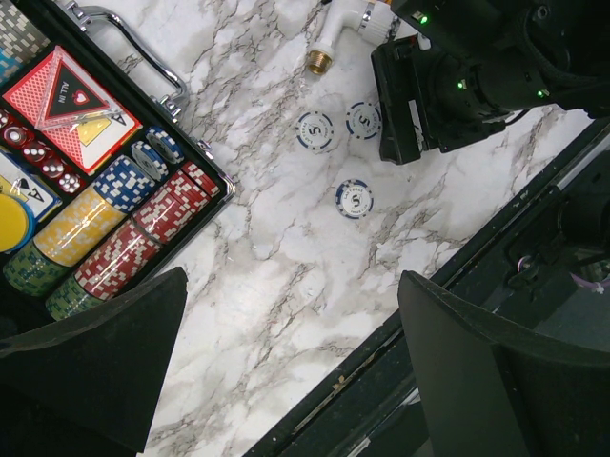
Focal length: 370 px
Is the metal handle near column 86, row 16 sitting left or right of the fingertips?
Left.
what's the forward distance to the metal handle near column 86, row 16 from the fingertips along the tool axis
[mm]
268 millimeters.
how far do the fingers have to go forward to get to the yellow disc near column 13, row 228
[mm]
122 millimeters.
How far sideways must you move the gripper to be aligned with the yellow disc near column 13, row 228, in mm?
242 millimeters left.
